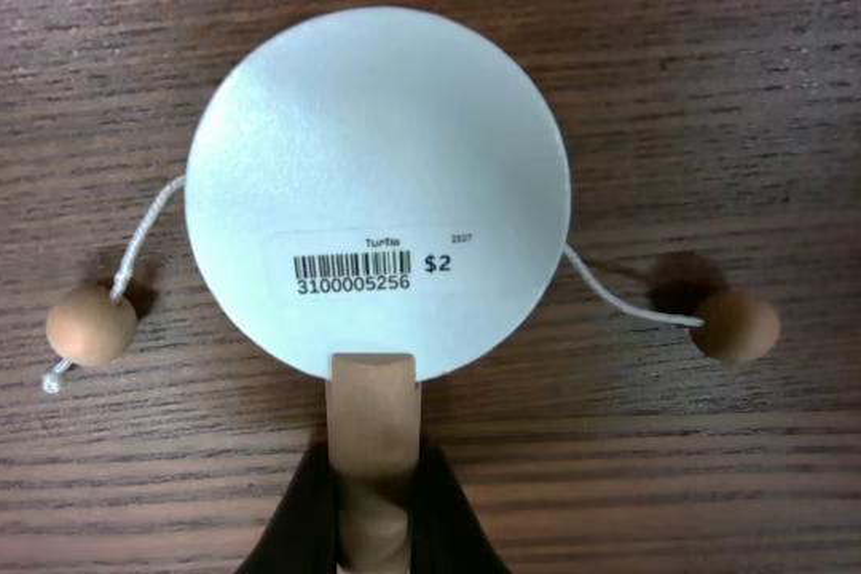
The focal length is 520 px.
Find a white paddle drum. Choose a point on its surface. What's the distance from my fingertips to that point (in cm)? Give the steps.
Where the fingertips would meet: pixel (373, 471), depth ~ 9.5 cm
White paddle drum: pixel (380, 168), depth ~ 6.3 cm
Forward = object depth - fingertip depth = 6.3 - 9.5 = -3.2 cm
Right of the fingertips ~ 0.1 cm
Down from the fingertips ~ -4.8 cm
Distance = sqrt(forward**2 + right**2 + down**2) = sqrt((-3.2)**2 + 0.1**2 + (-4.8)**2) = 5.8 cm
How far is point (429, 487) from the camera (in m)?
0.07
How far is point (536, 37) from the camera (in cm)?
7.0
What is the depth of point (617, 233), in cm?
8.2
